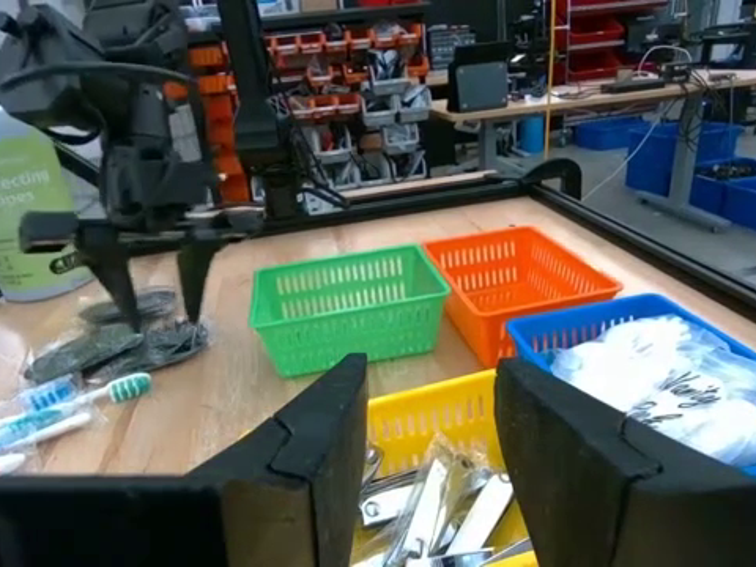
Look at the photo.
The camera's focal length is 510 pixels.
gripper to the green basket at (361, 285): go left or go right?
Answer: Left.
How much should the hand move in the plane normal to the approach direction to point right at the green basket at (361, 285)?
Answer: Shift 1.0 inches left and 4.5 inches down.
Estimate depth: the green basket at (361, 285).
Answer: Estimated at 19.1 inches.
